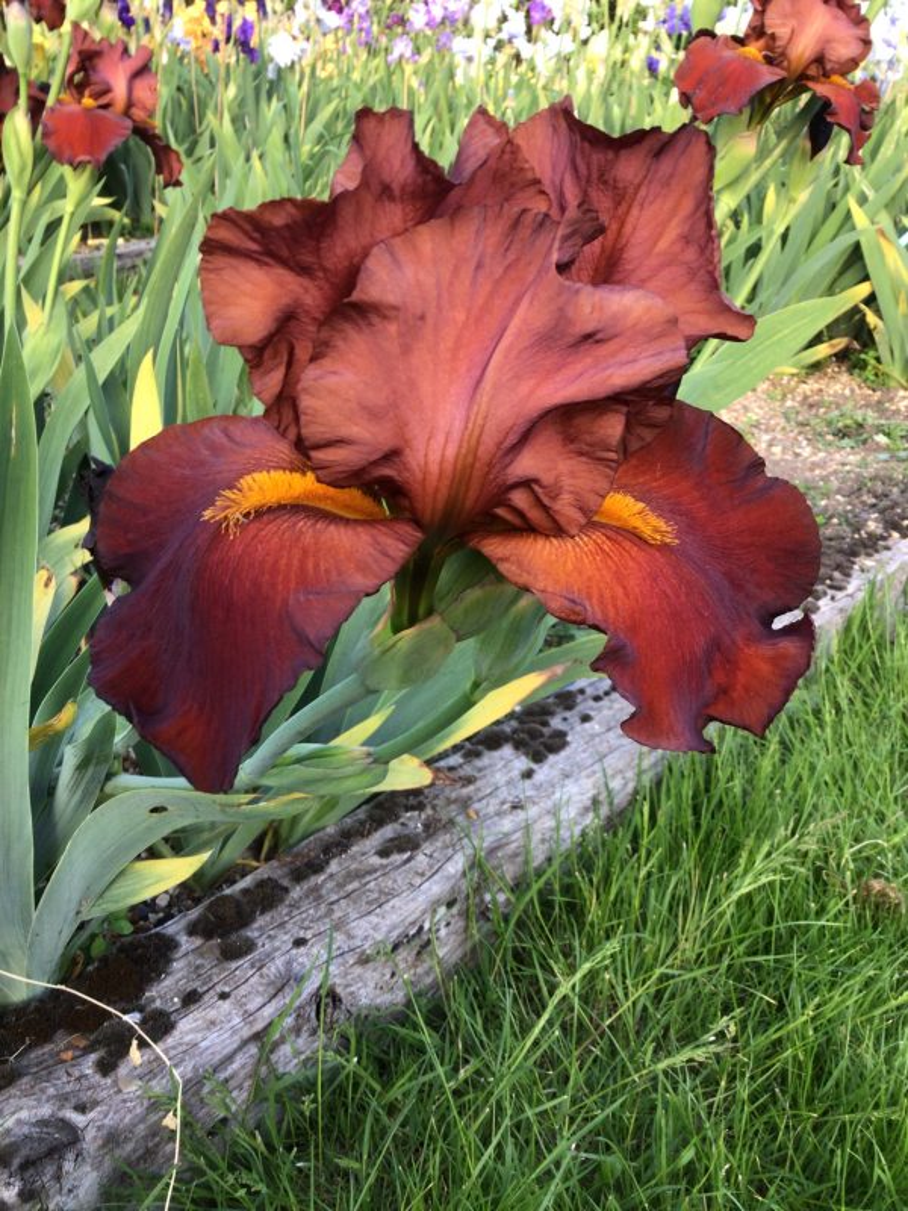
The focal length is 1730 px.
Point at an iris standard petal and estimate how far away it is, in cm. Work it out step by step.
Position in the image: (481, 374)
Opposite edges: (300, 404), (681, 341)
Size in the image = sqrt((681 - 300)^2 + (404 - 341)^2) = 386 px
Actual size: about 7.8 cm
Distance from the camera = focal length * actual size / size in the image = 1730 * 7.8 / 386 = 35.0 cm
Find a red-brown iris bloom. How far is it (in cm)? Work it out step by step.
Position in the image: (460, 439)
Opposite edges: (97, 560), (751, 330)
Size in the image = sqrt((751 - 97)^2 + (560 - 330)^2) = 693 px
Actual size: about 14.3 cm
Distance from the camera = focal length * actual size / size in the image = 1730 * 14.3 / 693 = 35.7 cm
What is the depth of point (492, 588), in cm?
37.2
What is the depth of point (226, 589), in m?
0.351
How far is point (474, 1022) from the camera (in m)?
0.522
